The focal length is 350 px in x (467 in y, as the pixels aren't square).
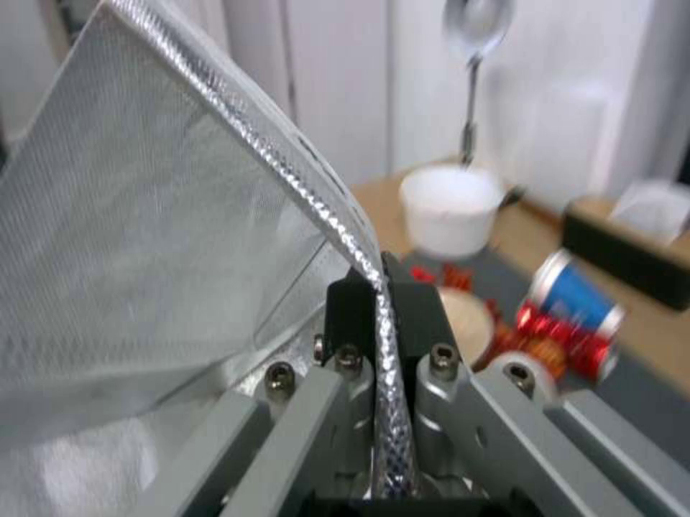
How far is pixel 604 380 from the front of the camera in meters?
0.338

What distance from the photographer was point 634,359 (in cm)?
34.6

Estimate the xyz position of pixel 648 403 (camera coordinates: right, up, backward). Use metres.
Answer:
(0.279, -0.101, -0.317)

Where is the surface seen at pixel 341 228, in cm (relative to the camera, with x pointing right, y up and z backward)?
(-0.2, 0.7, -11.2)

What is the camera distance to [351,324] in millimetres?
108

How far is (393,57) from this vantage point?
1.084 m

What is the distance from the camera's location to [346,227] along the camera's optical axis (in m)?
0.113

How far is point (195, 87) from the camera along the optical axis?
0.367 feet

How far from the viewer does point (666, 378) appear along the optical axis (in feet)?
1.089

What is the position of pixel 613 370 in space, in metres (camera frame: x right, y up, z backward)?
(0.266, -0.084, -0.343)

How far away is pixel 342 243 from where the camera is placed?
0.373 ft
